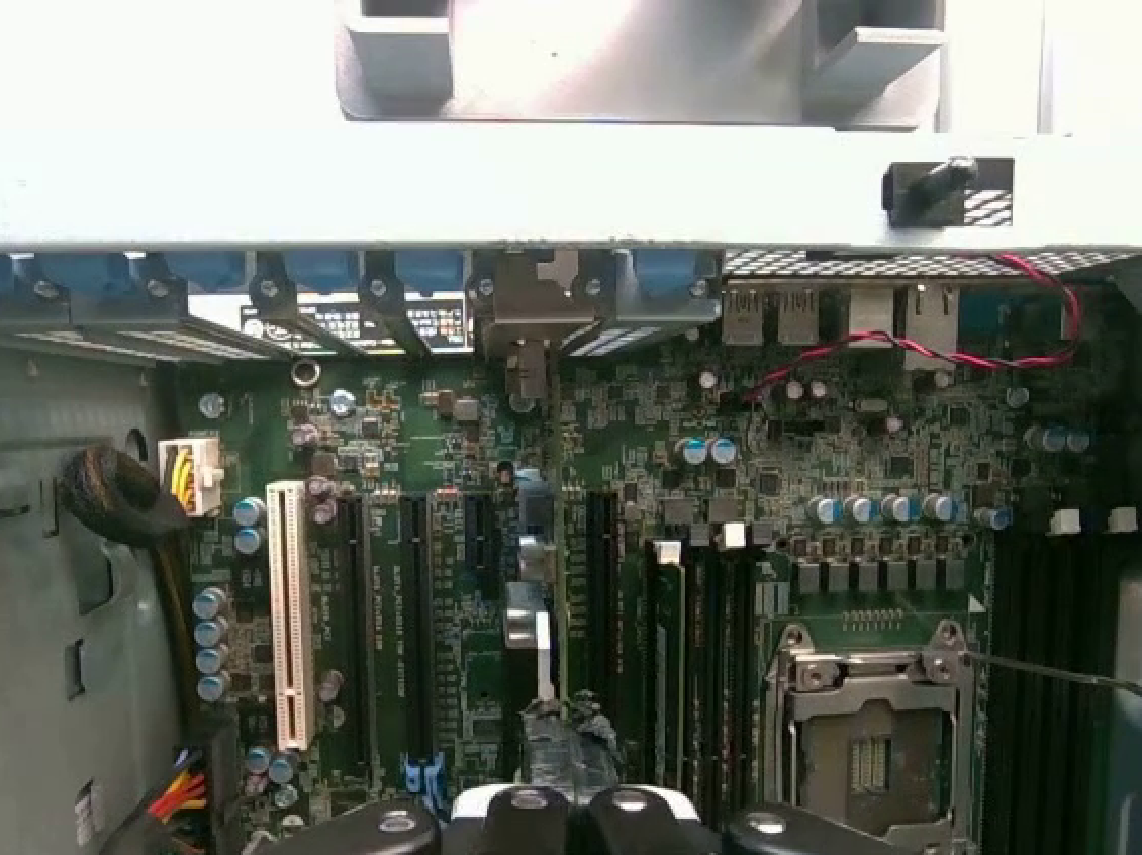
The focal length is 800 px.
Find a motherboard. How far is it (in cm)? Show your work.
Pixel: (710, 571)
Edges: (193, 556), (996, 579)
Size in the image = sqrt((996 - 193)^2 + (579 - 556)^2) = 803 px
True size: about 27.5 cm
Distance = focal length * true size / size in the image = 800 * 27.5 / 803 = 27.4 cm
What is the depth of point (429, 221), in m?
0.11
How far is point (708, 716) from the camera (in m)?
0.27
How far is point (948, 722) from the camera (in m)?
0.28
